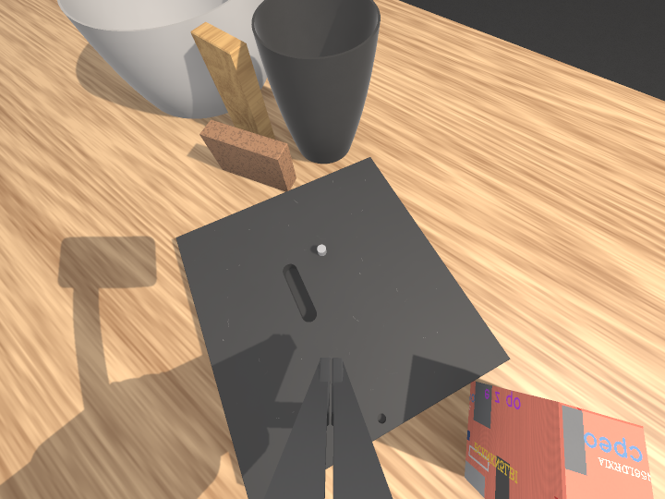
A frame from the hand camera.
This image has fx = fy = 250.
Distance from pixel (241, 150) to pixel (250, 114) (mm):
43
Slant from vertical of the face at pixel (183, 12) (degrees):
12
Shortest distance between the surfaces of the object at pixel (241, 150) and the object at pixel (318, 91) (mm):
16
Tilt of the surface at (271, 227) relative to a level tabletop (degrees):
0
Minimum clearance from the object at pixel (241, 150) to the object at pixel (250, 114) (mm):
21
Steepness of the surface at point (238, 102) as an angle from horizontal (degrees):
90
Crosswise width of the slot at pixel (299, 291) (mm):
11
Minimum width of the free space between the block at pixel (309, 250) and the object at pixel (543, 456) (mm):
5
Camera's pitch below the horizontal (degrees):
69
